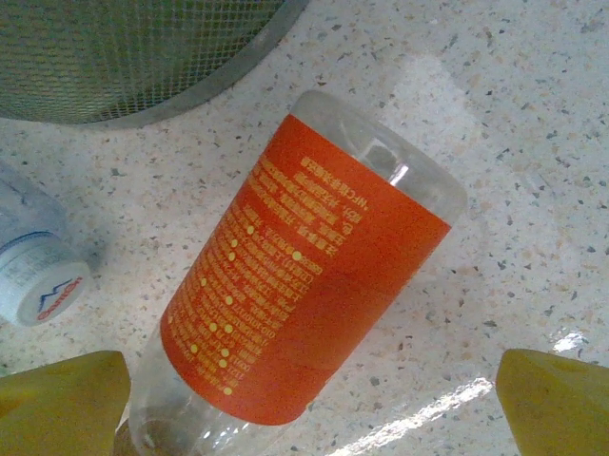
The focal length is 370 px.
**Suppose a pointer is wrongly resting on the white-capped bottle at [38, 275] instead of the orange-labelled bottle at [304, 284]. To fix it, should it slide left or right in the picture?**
right

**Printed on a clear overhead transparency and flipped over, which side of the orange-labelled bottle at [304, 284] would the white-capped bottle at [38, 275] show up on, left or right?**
right

